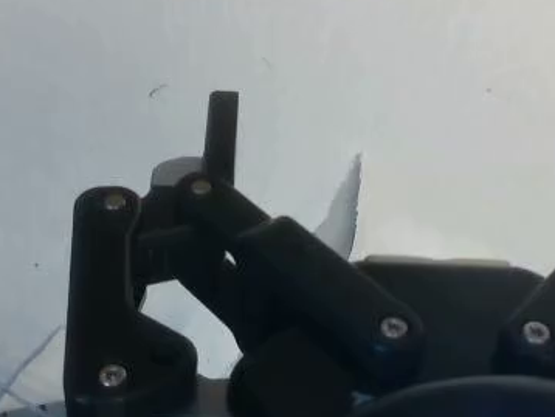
Operator: Please tell me whether the point at (289, 113) or the point at (39, 272) is farther from the camera. Answer in a sentence.
Robot: The point at (39, 272) is more distant.
Operator: Checking: how far is the point at (490, 34) from my camera right now? Answer in meters. Tell me briefly.
Robot: Close to 0.615 metres.
Operator: Is the gap between the camera and the point at (76, 59) smaller than 0.29 metres? (yes/no)
Robot: No.
Operator: Could you estimate how far the point at (137, 146) is from the camera? Answer in meters. Answer in a sentence.
Robot: The point at (137, 146) sits about 0.688 metres away.
Operator: what is distance of the point at (475, 231) to the camera
Answer in meters. Tell me briefly.
Robot: Around 0.731 metres.
Operator: What distance separates the point at (475, 231) from the point at (289, 113)? Answer in meters. Tell me briefly.
Robot: Roughly 0.181 metres in a straight line.
Operator: How far does the point at (39, 272) sit from the point at (490, 34)? Answer in meters. Tell me briefly.
Robot: ~0.409 metres
